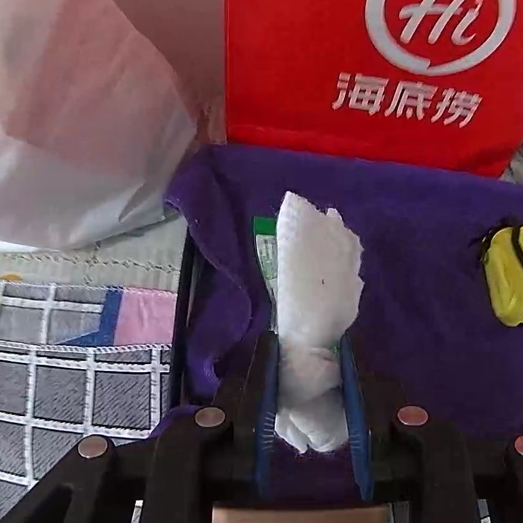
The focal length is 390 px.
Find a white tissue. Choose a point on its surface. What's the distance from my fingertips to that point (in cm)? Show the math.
Where the fingertips would meet: pixel (307, 345), depth ≈ 13.1 cm
White tissue: pixel (315, 299), depth ≈ 12.3 cm
Ahead = object depth - fingertip depth = 12.3 - 13.1 = -0.8 cm
Right of the fingertips ≈ 0.3 cm
Down from the fingertips ≈ -1.7 cm
Total distance = √(ahead² + right² + down²) = √((-0.8)² + 0.3² + (-1.7)²) = 1.9 cm
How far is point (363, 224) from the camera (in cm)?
27.0
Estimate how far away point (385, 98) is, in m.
0.22
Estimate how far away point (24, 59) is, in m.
0.10
